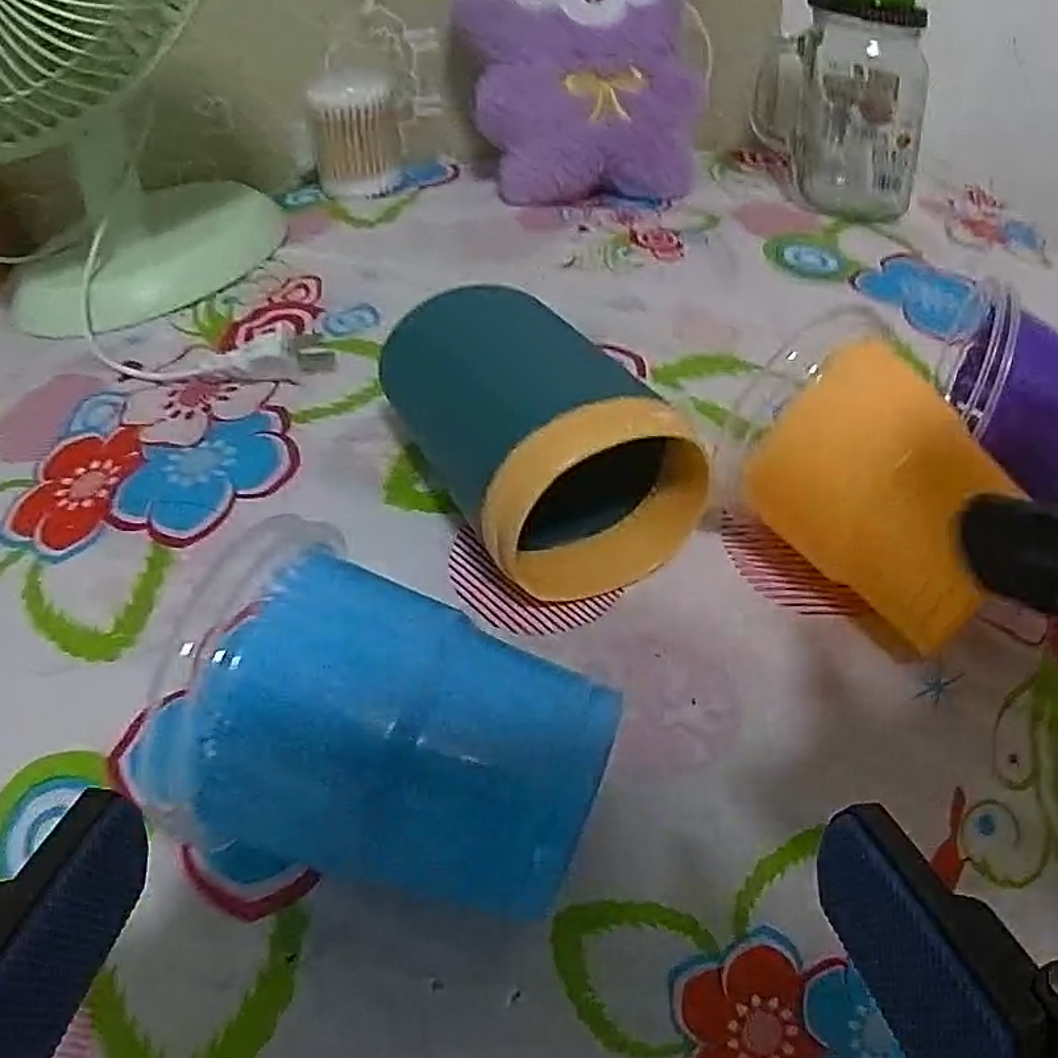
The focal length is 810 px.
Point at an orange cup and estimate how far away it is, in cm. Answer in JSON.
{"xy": [879, 490], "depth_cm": 19.2}
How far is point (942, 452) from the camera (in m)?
0.188
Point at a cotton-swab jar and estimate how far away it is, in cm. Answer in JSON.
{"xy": [355, 137], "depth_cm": 45.0}
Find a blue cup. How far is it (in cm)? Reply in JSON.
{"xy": [391, 767], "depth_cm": 14.3}
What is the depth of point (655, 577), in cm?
24.0
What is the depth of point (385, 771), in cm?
14.2
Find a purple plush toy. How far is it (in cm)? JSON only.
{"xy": [589, 42], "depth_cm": 38.1}
